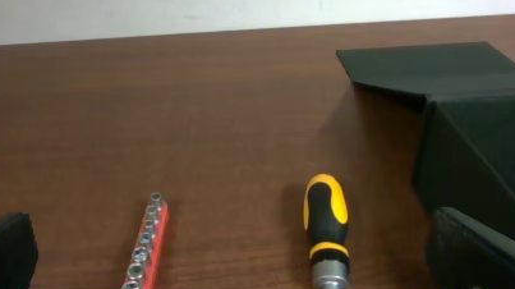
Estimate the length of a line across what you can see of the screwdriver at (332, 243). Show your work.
Physical size ≈ 2.1 cm
Edges: (311, 244), (344, 243)
Size in the image = √((344 - 311)² + (244 - 243)²) = 33 px
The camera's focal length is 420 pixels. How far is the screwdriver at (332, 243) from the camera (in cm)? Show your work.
Distance from the camera = focal length × physical size / size in the image = 420 × 2.1 / 33 = 26.7 cm
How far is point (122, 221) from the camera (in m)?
0.317
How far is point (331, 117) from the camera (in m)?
0.425
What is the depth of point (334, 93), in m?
0.463
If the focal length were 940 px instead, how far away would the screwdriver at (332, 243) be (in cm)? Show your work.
Distance from the camera = focal length × physical size / size in the image = 940 × 2.1 / 33 = 59.8 cm
